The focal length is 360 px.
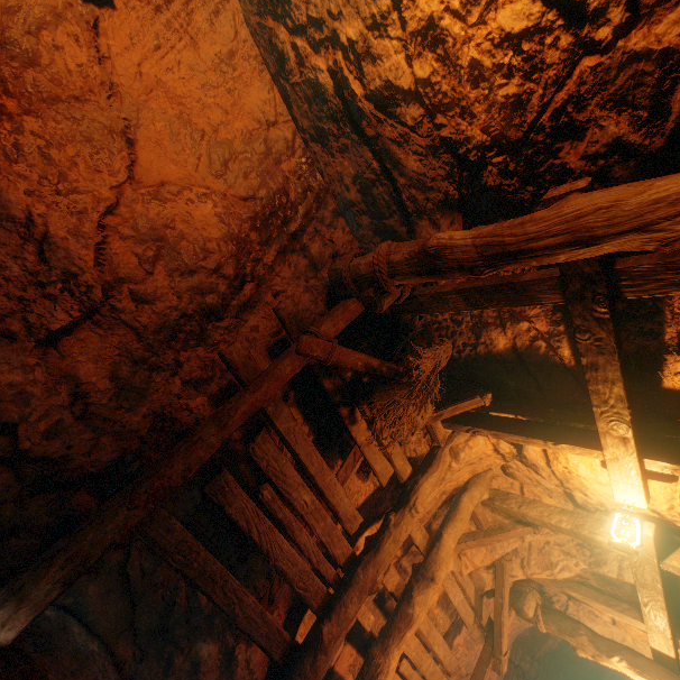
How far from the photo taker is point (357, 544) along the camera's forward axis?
15.4 ft

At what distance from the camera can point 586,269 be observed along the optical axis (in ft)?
8.87

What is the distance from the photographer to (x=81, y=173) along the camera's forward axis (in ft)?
9.41

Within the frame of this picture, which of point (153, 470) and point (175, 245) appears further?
point (175, 245)

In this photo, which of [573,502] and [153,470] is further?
[573,502]

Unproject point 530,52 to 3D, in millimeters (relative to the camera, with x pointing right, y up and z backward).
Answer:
(1271, 1922, -2432)

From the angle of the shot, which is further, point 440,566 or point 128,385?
point 440,566

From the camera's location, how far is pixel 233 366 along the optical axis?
3.24m

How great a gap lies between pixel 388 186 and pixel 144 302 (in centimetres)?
272

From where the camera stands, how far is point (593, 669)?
8.57 meters

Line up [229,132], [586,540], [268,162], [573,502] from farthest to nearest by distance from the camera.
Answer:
[573,502], [586,540], [268,162], [229,132]

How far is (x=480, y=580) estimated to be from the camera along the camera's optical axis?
6183 mm

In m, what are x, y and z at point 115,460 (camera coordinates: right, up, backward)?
(-1.93, -1.04, -3.07)

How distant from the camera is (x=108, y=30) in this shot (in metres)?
3.07

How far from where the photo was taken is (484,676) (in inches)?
224

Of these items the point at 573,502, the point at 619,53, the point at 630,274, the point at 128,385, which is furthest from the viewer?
the point at 573,502

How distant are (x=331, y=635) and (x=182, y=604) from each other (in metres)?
1.52

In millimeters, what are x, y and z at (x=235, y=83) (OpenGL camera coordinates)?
(-1110, 2708, -3841)

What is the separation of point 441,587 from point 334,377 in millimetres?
4194

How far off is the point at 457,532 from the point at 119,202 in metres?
5.67

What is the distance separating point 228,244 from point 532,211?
281cm

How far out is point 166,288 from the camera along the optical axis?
323 cm

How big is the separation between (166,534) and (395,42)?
172 inches
